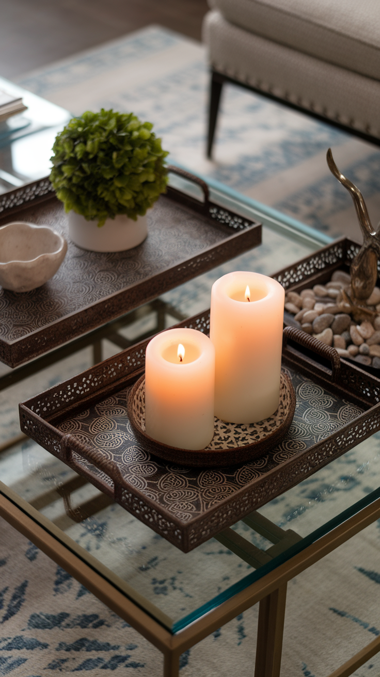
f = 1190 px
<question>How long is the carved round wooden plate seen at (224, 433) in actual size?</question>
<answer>about 16 centimetres</answer>
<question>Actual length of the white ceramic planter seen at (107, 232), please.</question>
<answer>about 10 centimetres</answer>
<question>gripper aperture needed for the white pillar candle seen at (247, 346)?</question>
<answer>about 7 centimetres</answer>
